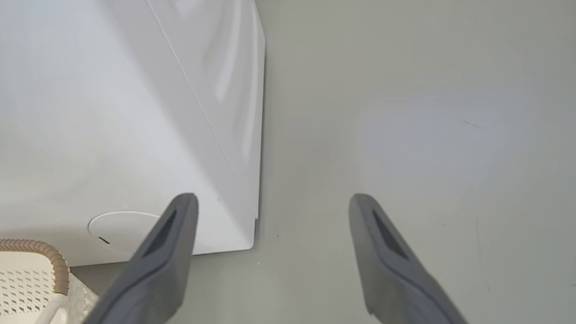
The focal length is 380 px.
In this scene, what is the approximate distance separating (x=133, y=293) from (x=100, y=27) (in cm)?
18.4

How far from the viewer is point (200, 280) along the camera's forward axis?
0.45 metres

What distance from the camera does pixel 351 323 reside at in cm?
38.5

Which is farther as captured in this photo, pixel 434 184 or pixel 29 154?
pixel 434 184

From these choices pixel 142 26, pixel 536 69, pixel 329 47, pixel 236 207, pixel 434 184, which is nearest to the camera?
pixel 142 26

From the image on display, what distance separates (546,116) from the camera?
1.529 ft

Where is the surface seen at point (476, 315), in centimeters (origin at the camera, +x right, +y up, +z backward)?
(17.1, -14.0, -36.3)

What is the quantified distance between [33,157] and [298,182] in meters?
0.30

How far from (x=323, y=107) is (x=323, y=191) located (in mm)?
142

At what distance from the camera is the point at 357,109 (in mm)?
544

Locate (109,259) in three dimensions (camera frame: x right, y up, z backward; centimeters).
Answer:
(-21.4, -11.7, -45.1)

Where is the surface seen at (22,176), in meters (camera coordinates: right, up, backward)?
(-0.229, -0.013, -0.314)

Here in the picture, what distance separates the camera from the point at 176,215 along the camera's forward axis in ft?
0.31

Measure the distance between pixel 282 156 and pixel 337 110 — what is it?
0.11 meters

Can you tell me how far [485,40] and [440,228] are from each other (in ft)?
1.04

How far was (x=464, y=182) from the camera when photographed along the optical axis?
442mm

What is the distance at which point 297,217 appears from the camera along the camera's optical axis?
0.47m

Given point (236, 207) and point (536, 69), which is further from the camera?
point (536, 69)

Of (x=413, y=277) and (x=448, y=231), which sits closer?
(x=413, y=277)

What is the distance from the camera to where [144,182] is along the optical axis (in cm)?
32.5

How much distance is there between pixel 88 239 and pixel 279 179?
9.36 inches

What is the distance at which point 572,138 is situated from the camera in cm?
44.2

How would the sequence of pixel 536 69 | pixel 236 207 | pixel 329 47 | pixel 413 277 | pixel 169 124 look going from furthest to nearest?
pixel 329 47 > pixel 536 69 > pixel 236 207 > pixel 169 124 > pixel 413 277
